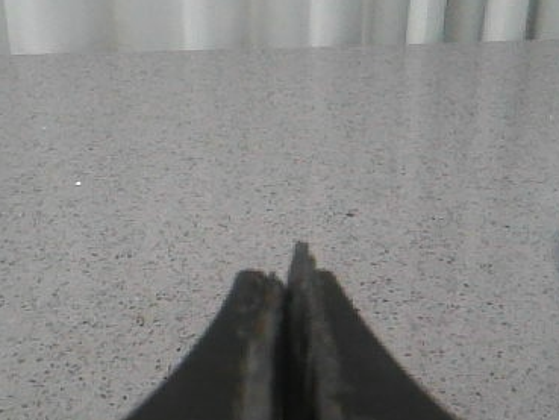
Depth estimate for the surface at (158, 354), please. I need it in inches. ~14.6 in
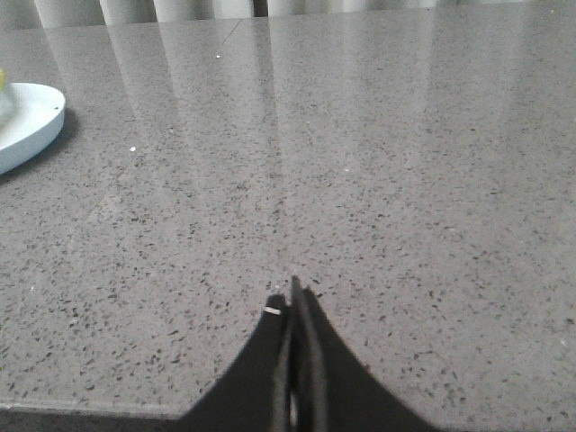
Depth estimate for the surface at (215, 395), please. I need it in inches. ~2.8 in
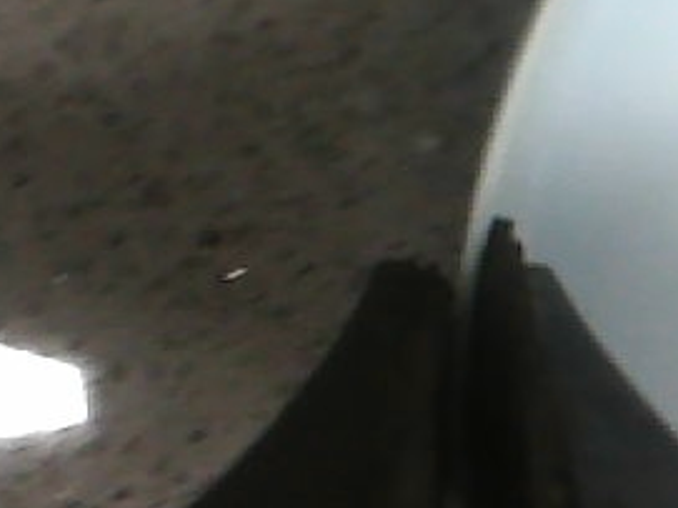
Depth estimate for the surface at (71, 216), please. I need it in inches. ~6.7 in
